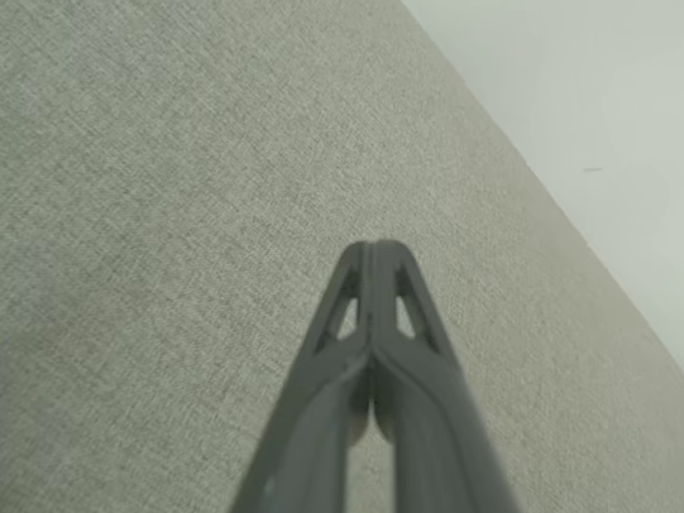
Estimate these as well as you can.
viewer distance to the spot at pixel column 28, row 148 (meters): 0.15
direct distance the spot at pixel column 665, row 451–the spot at pixel column 28, row 148 (meters): 0.41
distance from camera to the spot at pixel column 139, row 415 (meters): 0.16
